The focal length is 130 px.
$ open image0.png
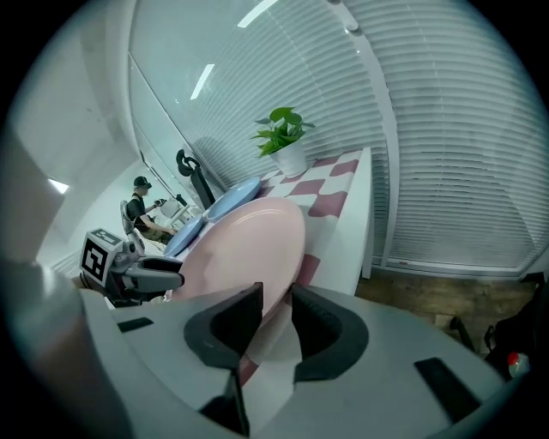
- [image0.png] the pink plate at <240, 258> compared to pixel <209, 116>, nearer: The pink plate at <240, 258>.
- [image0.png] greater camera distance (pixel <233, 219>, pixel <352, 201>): Pixel <233, 219>.
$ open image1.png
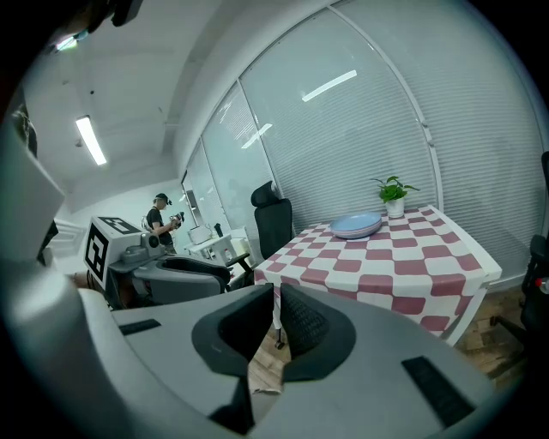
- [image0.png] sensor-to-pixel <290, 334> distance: 10 cm.
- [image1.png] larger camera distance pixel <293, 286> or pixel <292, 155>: Pixel <292, 155>.
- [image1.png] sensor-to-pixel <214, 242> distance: 175 cm.
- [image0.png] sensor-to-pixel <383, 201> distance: 42 cm.
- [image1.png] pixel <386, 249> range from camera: 35 cm.
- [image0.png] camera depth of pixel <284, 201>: 20 cm.
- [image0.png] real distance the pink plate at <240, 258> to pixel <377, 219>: 58 cm.
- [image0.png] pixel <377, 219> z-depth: 49 cm.
